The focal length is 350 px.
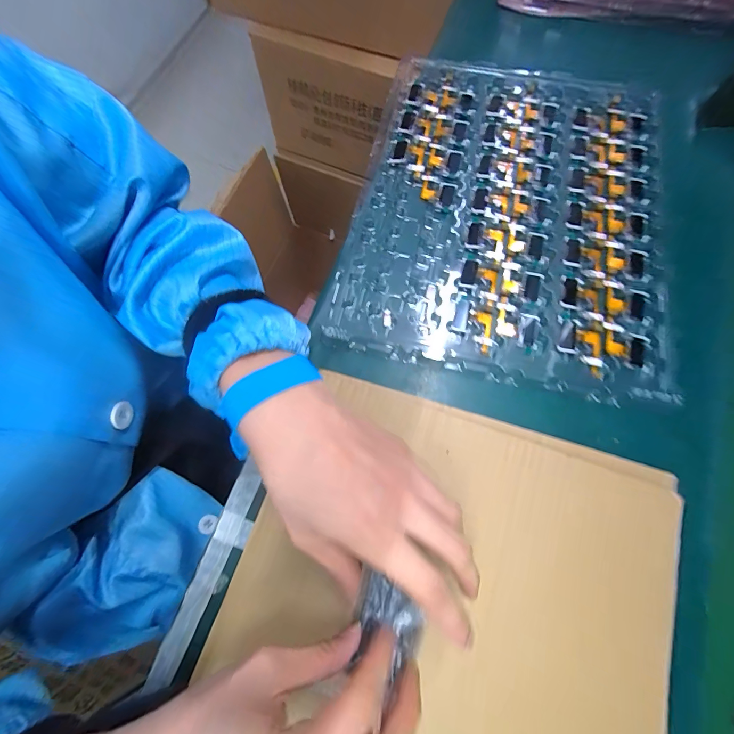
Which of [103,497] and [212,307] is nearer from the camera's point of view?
[212,307]

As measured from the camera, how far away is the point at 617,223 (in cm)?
35.2

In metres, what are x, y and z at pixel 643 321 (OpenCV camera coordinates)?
(0.249, -0.041, 0.318)

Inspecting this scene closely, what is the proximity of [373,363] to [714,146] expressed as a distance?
1.559ft

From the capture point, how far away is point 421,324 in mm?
325

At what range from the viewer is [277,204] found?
2.540 ft

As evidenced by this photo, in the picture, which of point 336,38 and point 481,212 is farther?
point 336,38

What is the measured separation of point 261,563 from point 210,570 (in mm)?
39

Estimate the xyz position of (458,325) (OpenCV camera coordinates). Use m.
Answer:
(0.083, -0.038, 0.319)

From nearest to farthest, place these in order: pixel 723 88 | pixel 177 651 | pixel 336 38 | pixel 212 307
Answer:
pixel 212 307, pixel 177 651, pixel 723 88, pixel 336 38

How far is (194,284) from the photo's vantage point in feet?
0.770

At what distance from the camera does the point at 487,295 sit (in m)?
0.329

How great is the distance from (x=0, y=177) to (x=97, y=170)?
0.227ft

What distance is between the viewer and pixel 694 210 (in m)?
0.335

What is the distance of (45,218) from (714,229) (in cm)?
52.7

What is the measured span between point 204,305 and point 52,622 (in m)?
0.332

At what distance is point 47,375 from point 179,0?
92.8cm

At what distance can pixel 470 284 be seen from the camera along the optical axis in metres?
0.331

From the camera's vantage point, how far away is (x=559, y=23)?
468 mm

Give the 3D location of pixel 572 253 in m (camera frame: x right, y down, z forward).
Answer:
(0.199, -0.110, 0.342)

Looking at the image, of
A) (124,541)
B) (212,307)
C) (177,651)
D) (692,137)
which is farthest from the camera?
(692,137)

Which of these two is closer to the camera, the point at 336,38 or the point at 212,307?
the point at 212,307

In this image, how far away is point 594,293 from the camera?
0.330m
